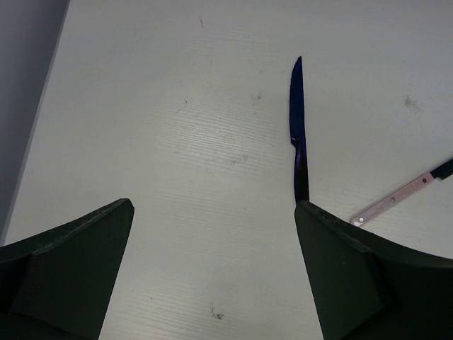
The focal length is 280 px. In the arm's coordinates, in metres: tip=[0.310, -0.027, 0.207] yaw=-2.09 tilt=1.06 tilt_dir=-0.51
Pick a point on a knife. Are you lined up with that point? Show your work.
Knife: at (444, 170)
Going straight down, the gripper lands at: (221, 215)
Gap right in the image: about 0.271 m
Gap up in the image: about 0.054 m
Image right, in the arm's axes = (cos(yaw), sin(yaw)) = (cos(-2.09), sin(-2.09)) = (-0.496, -0.868)
Image up, in the arm's axes = (-sin(yaw), cos(yaw)) = (0.868, -0.496)
Move = gap right * image right + gap up * image up = 0.271 * (-0.496, -0.868) + 0.054 * (0.868, -0.496) = (-0.088, -0.262) m
Goal = tip + move = (0.310, -0.027) + (-0.088, -0.262) = (0.222, -0.289) m
Length of the move = sqrt((-0.088)^2 + (-0.262)^2) = 0.276 m
Lined up (within 0.02 m)? 0.276 >= 0.02, so no
